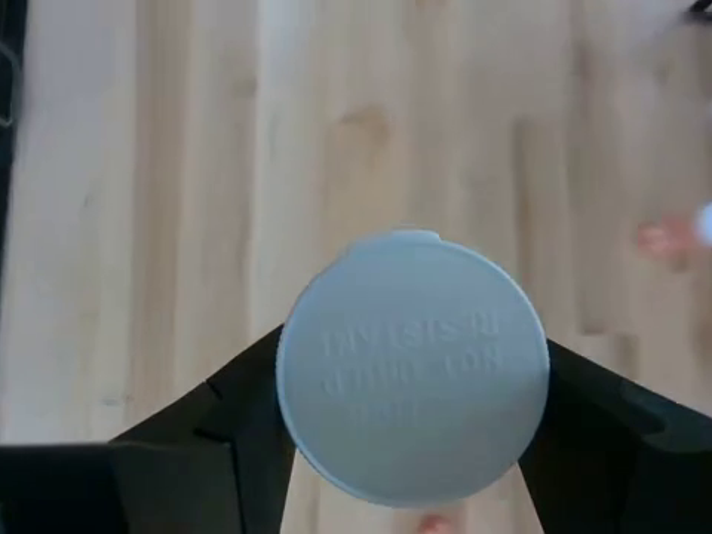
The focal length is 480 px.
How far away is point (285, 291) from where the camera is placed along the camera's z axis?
0.997ft

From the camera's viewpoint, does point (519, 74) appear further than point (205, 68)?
Yes

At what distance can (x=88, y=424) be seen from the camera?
279mm

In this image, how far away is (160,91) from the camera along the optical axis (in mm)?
308

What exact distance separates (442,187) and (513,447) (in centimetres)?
26.3

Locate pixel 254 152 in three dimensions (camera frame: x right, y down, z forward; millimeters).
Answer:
(-65, -74, 312)

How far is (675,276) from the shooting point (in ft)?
1.128

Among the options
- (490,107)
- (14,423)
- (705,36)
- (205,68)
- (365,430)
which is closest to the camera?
(365,430)

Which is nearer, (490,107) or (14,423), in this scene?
(14,423)

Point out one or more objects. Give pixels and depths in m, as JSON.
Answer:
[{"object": "white cap", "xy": [413, 364], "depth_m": 0.080}]

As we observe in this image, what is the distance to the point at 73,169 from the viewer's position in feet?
0.966

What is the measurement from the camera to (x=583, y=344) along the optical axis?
1.074 ft

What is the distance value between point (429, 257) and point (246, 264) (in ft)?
0.774

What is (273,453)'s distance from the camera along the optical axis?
7.8 centimetres

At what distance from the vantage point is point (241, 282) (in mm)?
301

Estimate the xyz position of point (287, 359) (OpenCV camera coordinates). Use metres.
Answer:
(-0.011, 0.015, 0.080)

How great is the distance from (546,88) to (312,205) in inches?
7.60

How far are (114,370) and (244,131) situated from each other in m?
0.165
